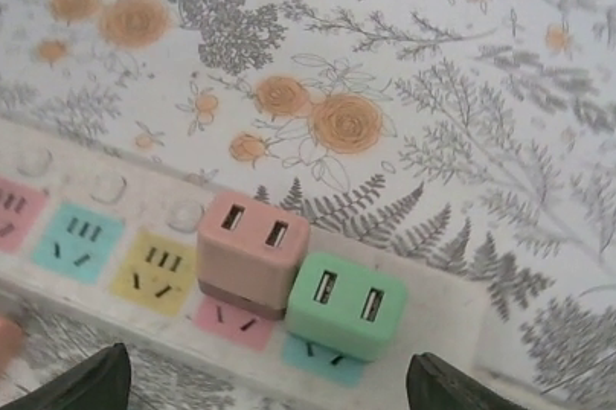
<question>Which of the two, the white power strip or the pink plug at column 253, row 249, is farther from the gripper's fingertips right now?</question>
<answer>white power strip</answer>
<question>Which direction, right or left, would a robot push the green plug at column 345, row 307 to get it to the white power strip?</question>
<answer>right</answer>
